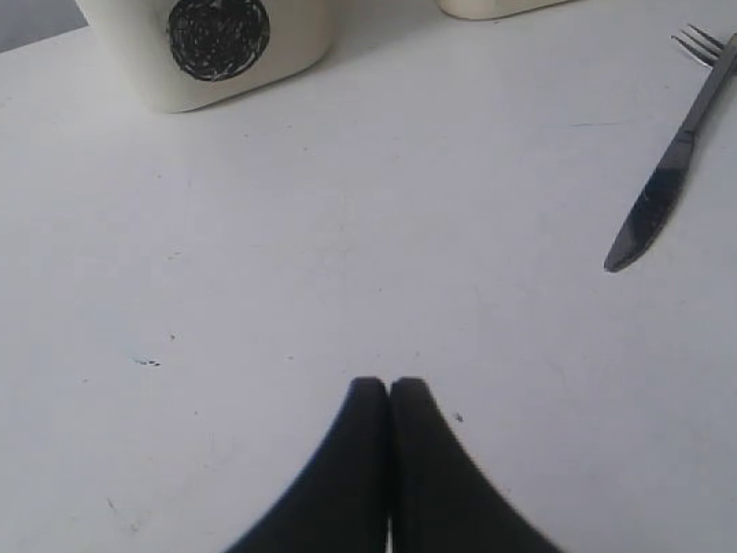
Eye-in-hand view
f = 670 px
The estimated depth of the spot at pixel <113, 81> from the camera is 0.55 m.
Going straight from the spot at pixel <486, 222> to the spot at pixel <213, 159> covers 0.19 m.
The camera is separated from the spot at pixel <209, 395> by 0.30 m.
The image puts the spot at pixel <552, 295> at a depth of 0.30 m.
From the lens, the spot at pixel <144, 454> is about 0.29 m away.
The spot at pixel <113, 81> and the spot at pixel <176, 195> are 0.19 m apart.
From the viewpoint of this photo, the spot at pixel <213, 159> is 0.44 m away.
